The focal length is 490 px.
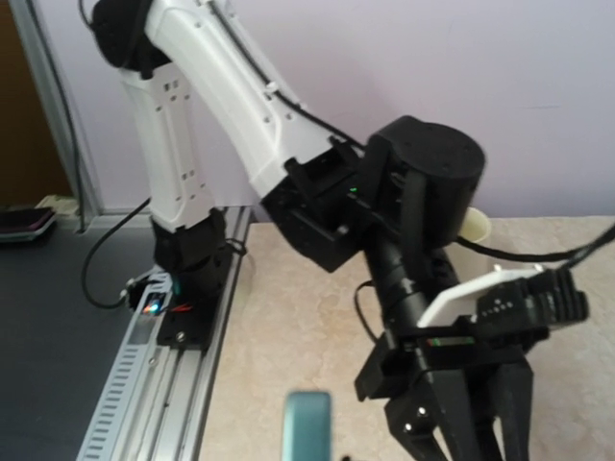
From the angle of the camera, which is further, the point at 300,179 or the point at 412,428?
the point at 300,179

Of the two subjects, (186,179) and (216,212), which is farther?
(216,212)

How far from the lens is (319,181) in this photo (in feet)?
1.143

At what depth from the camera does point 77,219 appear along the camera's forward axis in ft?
2.775

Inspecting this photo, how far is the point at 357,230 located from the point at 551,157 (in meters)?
0.578

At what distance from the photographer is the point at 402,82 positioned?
0.704 metres

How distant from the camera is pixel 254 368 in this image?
571 mm

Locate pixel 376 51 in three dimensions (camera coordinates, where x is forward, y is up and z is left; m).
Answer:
(0.679, 0.259, -0.106)

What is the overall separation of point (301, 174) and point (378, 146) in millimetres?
69

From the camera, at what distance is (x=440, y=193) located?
0.269 metres

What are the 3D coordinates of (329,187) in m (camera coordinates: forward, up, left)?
(0.349, 0.031, -0.019)

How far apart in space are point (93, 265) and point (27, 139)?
3.093 ft

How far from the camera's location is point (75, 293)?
691mm

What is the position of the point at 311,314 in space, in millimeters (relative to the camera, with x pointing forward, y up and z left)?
(636, -110, -12)

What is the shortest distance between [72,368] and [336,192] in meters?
0.440

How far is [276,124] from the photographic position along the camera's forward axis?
1.157 ft

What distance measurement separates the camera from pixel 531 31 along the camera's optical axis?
2.109 ft

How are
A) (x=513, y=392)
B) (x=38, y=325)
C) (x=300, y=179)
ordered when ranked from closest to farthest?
(x=513, y=392) < (x=300, y=179) < (x=38, y=325)

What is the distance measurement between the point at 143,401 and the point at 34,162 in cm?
124.5

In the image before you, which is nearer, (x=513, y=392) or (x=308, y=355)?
(x=513, y=392)

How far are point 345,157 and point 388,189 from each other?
7.7 centimetres

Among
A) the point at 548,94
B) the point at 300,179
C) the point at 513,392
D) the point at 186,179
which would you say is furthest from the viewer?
the point at 548,94

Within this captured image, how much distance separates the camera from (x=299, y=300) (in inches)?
25.94
